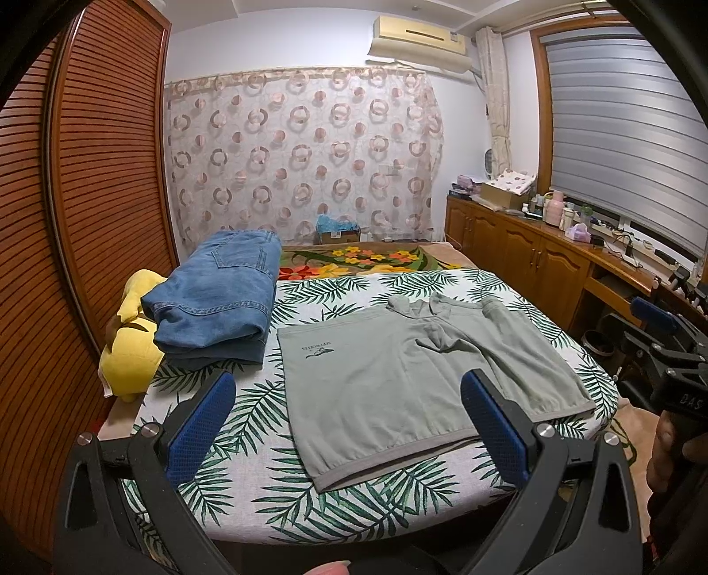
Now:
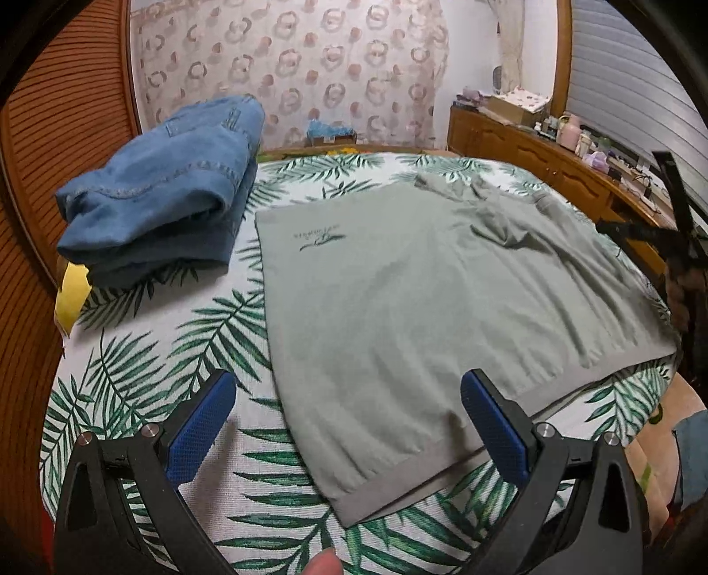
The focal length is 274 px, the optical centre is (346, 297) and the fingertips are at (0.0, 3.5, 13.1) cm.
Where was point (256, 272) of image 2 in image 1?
[279, 370]
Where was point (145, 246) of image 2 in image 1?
[212, 348]
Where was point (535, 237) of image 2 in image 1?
[465, 342]
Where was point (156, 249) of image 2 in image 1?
[217, 350]
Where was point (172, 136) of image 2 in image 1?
[221, 268]
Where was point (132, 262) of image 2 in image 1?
[202, 356]
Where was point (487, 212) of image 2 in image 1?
[431, 328]
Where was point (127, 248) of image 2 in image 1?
[200, 348]
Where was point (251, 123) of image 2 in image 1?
[273, 261]
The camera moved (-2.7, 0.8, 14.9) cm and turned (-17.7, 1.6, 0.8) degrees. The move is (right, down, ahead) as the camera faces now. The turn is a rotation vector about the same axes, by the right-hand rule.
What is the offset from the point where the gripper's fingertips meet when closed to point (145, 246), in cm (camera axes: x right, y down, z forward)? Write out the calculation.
Same point in image 1: (212, 348)
Lens distortion: too large to triangulate
Depth ≈ 15.6 cm
Right of the camera ≈ -14.6 cm
Down from the camera ≈ -3.7 cm
From the fingertips = (right, down, depth) − fingertips = (-14.6, -3.7, 15.6) − (0.0, 3.5, 13.1) = (-14.6, -7.2, 2.5) cm
Between the fingers? no
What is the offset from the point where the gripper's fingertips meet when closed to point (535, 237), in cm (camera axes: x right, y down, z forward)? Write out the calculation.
Same point in image 1: (465, 342)
Lens distortion: too large to triangulate
Depth ≈ 22.1 cm
Right of the camera ≈ 18.8 cm
Down from the camera ≈ -6.0 cm
From the fingertips = (right, down, depth) − fingertips = (18.8, -6.0, 22.1) − (0.0, 3.5, 13.1) = (18.8, -9.5, 9.0) cm
Between the fingers? no
